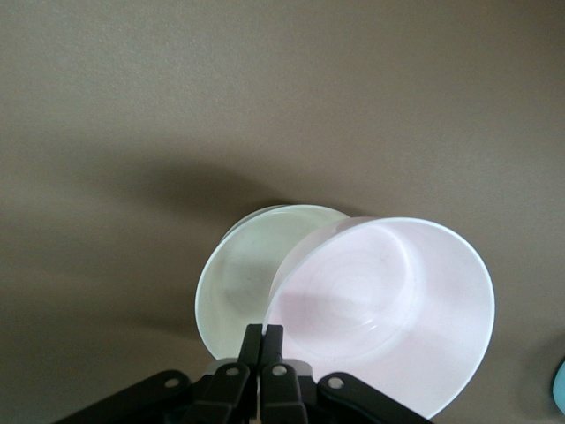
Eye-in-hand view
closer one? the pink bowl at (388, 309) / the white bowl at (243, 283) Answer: Closer: the pink bowl
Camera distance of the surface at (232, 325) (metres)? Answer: The surface at (232, 325) sits about 0.235 metres away.
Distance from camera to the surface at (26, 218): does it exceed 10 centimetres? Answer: yes
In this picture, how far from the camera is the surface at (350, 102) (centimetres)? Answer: Approximately 22.9 centimetres.
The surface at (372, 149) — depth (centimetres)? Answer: That's 24.4 centimetres.
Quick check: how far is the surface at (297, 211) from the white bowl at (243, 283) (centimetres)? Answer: Just about 6.3 centimetres.
